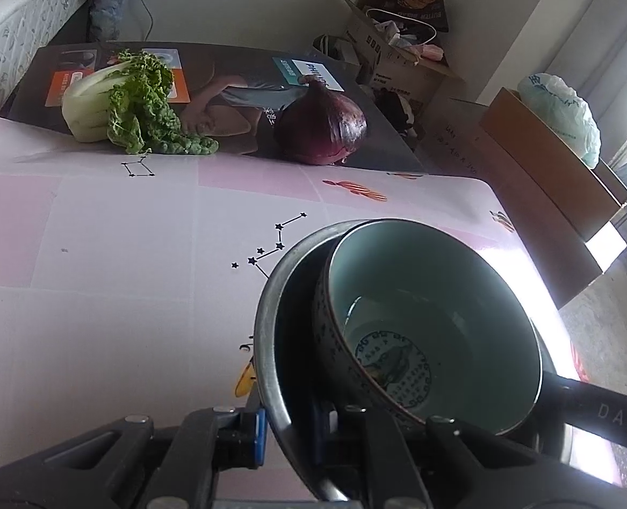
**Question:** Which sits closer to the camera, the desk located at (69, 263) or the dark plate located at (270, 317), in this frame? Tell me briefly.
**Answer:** The dark plate, I think.

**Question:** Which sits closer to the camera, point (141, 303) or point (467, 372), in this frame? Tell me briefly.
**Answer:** Point (467, 372), I think.

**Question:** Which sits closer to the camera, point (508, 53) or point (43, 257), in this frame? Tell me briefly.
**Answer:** Point (43, 257), I think.

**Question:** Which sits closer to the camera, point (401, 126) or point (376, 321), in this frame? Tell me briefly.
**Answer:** Point (376, 321), I think.

